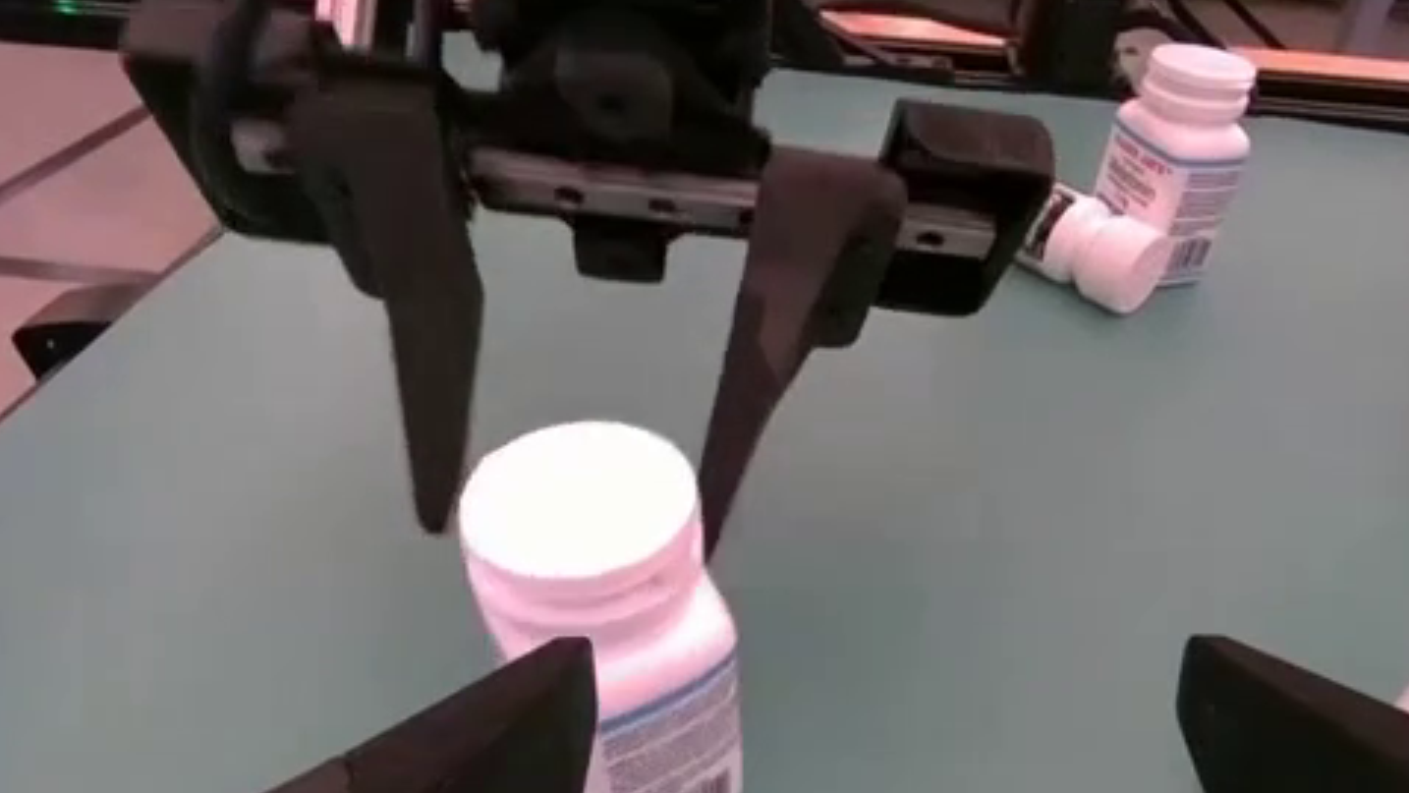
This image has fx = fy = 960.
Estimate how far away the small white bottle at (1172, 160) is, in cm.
37.0
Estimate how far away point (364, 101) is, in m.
0.179
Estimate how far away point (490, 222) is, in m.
0.394
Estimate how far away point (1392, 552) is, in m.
0.283
